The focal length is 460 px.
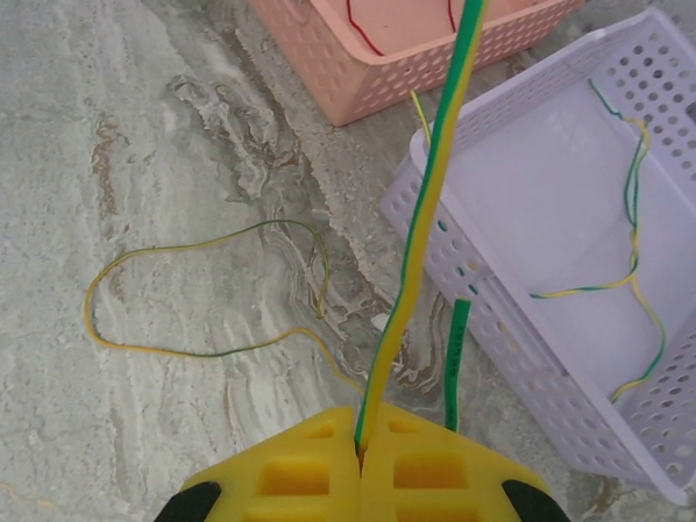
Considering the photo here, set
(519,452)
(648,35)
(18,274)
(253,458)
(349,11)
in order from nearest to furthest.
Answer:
(253,458) → (18,274) → (519,452) → (349,11) → (648,35)

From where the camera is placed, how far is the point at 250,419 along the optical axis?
26.1 centimetres

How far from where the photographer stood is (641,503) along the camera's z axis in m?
0.326

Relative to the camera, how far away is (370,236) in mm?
326

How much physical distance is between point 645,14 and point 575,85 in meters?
0.080

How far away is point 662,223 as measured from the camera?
0.432m

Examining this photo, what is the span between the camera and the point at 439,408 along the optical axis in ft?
0.984

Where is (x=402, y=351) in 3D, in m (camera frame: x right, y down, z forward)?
(0.036, 0.061, 0.304)

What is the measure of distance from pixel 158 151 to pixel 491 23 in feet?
0.804

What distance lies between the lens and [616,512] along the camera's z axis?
0.317m

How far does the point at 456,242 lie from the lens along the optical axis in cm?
27.7

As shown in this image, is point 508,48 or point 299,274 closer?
point 299,274

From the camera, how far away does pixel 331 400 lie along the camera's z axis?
27.9 cm

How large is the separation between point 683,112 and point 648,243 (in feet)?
0.446

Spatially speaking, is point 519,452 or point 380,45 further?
point 380,45

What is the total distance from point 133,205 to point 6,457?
0.478 feet

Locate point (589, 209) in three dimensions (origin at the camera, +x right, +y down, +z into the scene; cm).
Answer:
(21.8, -4.6, 40.5)

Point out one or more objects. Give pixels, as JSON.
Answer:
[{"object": "taut green-yellow cable", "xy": [428, 201]}]
